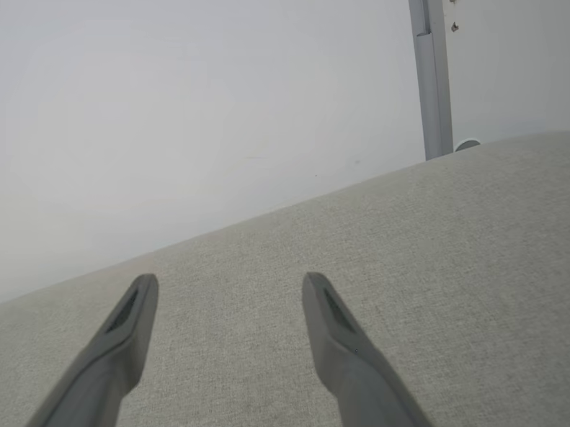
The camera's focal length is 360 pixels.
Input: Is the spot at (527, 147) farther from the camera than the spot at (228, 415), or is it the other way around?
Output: spot at (527, 147)
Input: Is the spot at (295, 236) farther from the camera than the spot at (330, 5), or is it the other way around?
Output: spot at (330, 5)
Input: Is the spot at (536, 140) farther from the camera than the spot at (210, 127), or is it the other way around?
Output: spot at (210, 127)
